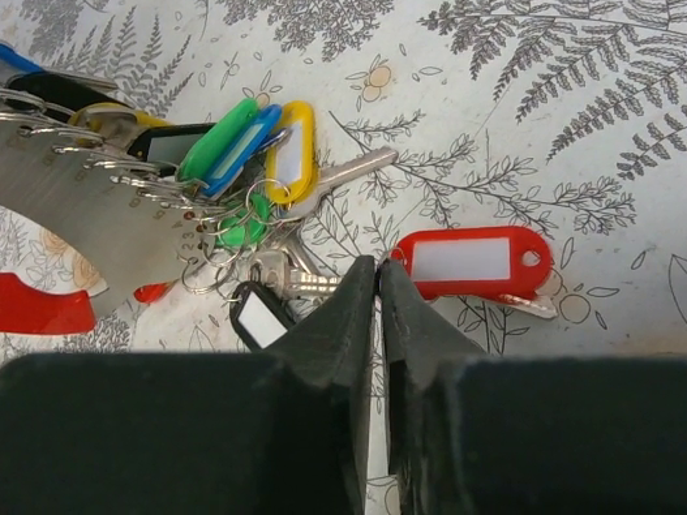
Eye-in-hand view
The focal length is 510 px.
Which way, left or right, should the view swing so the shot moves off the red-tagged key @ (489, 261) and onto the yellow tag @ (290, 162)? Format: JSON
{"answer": "left"}
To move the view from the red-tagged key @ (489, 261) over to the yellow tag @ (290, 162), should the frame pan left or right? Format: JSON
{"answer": "left"}
